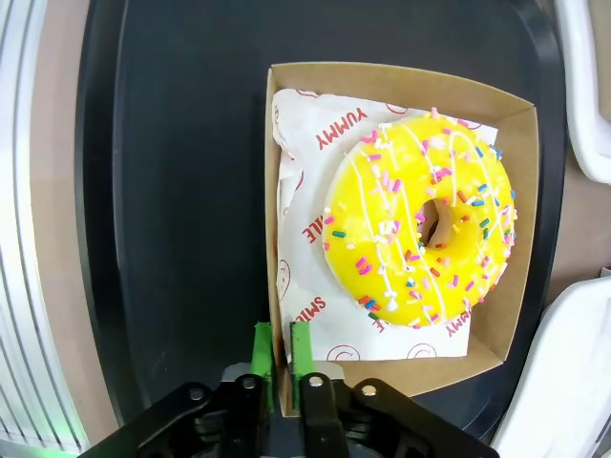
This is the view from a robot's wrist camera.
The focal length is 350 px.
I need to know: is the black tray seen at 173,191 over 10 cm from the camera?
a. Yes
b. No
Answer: a
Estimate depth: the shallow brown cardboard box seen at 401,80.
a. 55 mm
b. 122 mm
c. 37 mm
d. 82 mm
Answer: b
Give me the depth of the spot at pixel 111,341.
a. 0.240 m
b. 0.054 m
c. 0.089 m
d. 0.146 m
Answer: d
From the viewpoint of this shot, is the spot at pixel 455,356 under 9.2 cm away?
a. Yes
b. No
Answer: b
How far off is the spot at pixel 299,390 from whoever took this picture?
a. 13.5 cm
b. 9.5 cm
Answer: b
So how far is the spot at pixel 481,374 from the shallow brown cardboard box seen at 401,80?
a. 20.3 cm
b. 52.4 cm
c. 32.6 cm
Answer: a
